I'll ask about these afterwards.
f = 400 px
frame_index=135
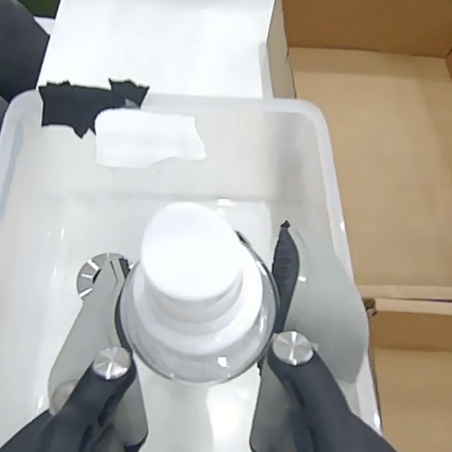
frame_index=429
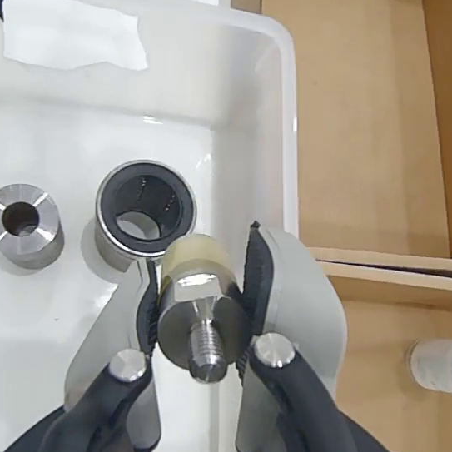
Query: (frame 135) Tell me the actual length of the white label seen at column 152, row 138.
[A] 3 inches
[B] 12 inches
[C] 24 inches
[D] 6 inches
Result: A
